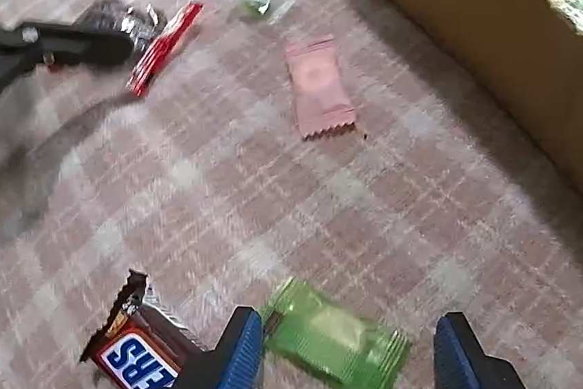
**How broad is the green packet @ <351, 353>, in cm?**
2.3 cm

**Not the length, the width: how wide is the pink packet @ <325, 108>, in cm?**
1.9 cm

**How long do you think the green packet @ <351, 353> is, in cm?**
4.7 cm

